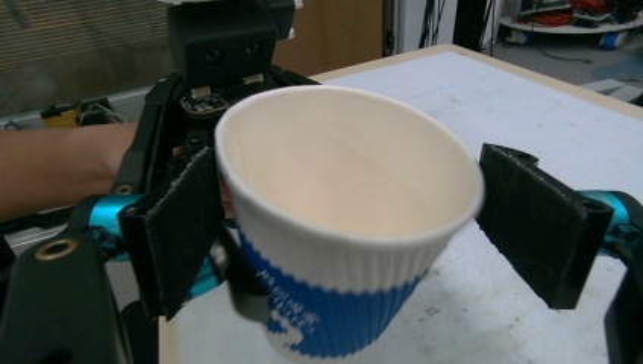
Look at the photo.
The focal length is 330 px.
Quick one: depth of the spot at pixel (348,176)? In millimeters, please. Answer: 142 millimeters
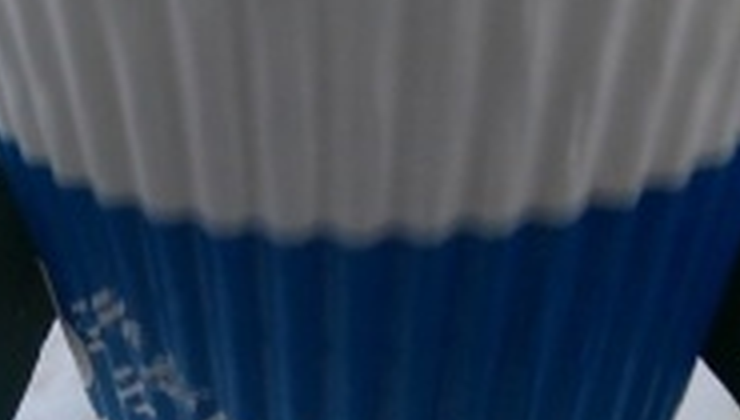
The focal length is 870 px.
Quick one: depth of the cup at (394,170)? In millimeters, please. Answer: 57 millimeters
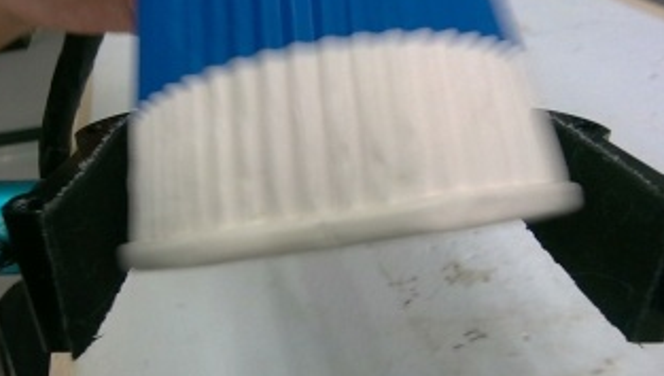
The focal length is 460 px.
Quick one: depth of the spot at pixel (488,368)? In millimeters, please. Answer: 193 millimeters
